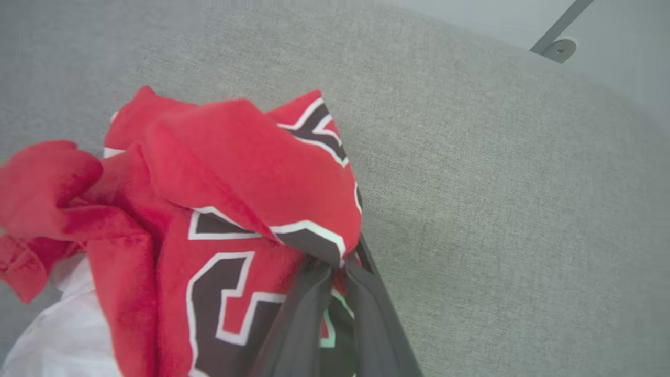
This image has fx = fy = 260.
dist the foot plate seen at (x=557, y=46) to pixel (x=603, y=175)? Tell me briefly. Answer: Roughly 0.370 m.
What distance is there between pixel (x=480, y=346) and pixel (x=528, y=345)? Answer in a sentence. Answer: It comes to 0.036 m.
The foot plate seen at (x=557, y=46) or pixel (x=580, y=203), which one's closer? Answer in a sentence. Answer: It's pixel (x=580, y=203).
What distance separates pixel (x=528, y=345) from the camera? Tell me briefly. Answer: Estimated at 0.169 m.
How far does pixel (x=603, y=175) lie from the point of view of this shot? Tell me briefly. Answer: Depth: 0.218 m.
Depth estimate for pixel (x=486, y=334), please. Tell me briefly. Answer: Close to 0.167 m.
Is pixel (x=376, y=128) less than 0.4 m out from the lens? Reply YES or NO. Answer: YES
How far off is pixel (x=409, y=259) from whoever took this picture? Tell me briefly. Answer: 0.173 m, roughly.
